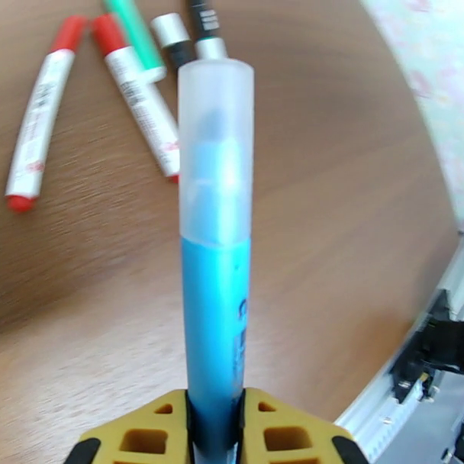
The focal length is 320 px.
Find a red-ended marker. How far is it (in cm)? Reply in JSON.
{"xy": [23, 187], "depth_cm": 15.0}
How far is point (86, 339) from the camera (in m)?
0.17
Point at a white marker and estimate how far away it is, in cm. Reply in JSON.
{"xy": [148, 107], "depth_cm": 19.1}
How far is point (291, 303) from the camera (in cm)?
24.8
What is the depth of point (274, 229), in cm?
24.6
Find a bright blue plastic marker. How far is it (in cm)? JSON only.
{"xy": [216, 88], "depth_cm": 5.3}
